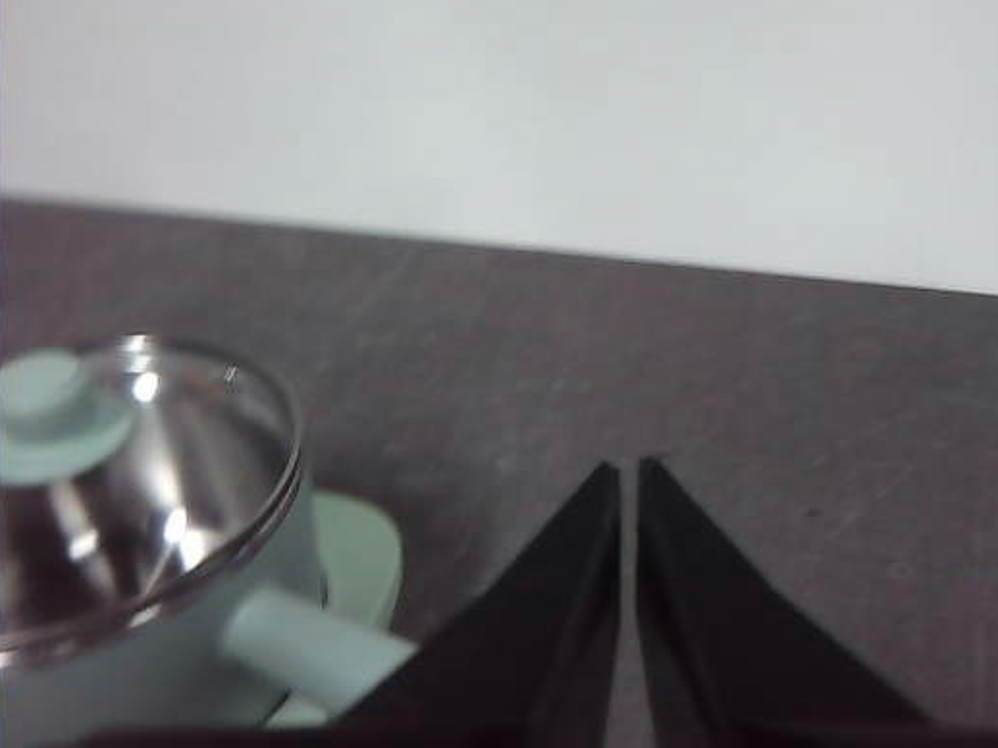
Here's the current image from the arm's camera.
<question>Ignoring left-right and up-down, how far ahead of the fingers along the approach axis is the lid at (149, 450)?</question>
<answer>19.4 cm</answer>
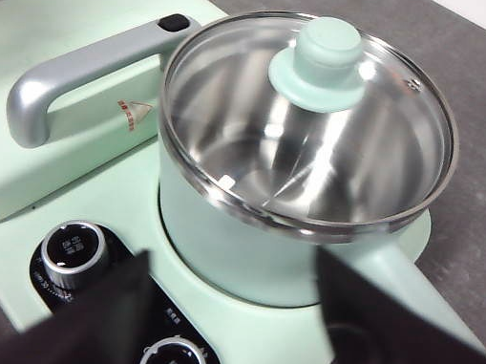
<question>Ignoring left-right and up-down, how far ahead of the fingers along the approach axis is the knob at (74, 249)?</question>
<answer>9.7 cm</answer>
